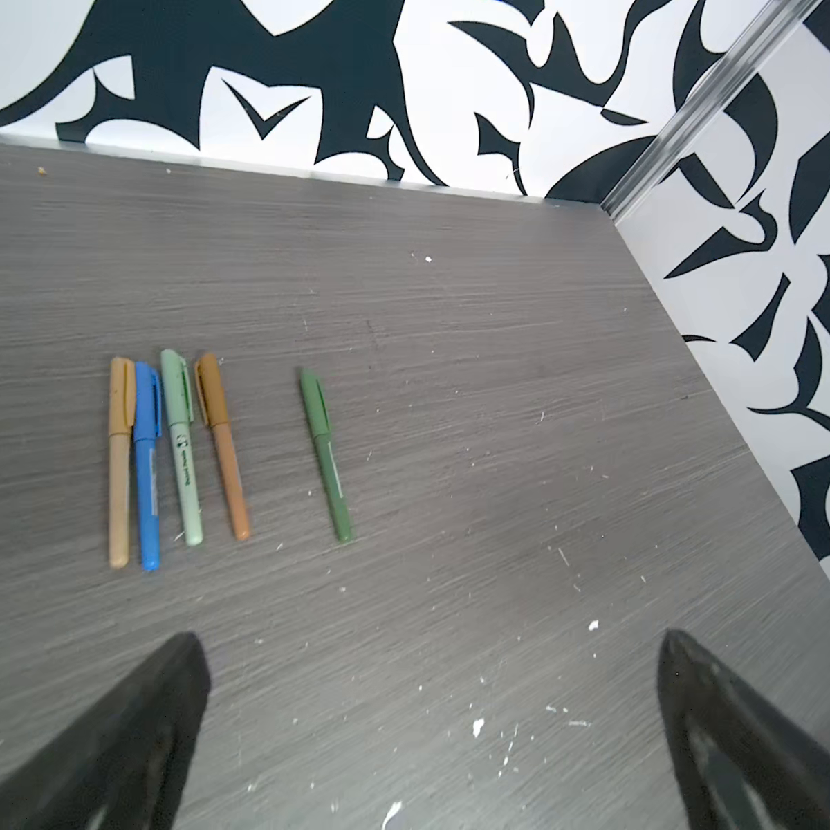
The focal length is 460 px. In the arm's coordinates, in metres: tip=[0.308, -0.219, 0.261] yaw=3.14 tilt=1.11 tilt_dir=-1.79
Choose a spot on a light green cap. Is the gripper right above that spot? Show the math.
Light green cap: at (170, 361)
Where the gripper would land: (260, 711)
Error right in the image ≈ -0.106 m
Error up in the image ≈ 0.208 m
Image right, in the arm's axes = (cos(yaw), sin(yaw)) = (cos(3.14), sin(3.14)) = (-1.000, 0.002)
Image up, in the arm's axes = (-sin(yaw), cos(yaw)) = (-0.002, -1.000)
Move = error right * image right + error up * image up = -0.106 * (-1.000, 0.002) + 0.208 * (-0.002, -1.000) = (0.106, -0.208) m
New position = tip + move = (0.308, -0.219) + (0.106, -0.208) = (0.414, -0.427) m
Length of the move = sqrt(0.106^2 + (-0.208)^2) = 0.233 m
Lined up (within 0.02 m)? 0.233 >= 0.02, so no
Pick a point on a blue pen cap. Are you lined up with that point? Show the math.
Blue pen cap: at (147, 427)
Where the gripper would land: (260, 711)
Error right in the image ≈ -0.107 m
Error up in the image ≈ 0.156 m
Image right, in the arm's axes = (cos(yaw), sin(yaw)) = (cos(3.14), sin(3.14)) = (-1.000, 0.002)
Image up, in the arm's axes = (-sin(yaw), cos(yaw)) = (-0.002, -1.000)
Move = error right * image right + error up * image up = -0.107 * (-1.000, 0.002) + 0.156 * (-0.002, -1.000) = (0.107, -0.156) m
New position = tip + move = (0.308, -0.219) + (0.107, -0.156) = (0.415, -0.375) m
Length of the move = sqrt(0.107^2 + (-0.156)^2) = 0.189 m
Lined up (within 0.02 m)? 0.189 >= 0.02, so no
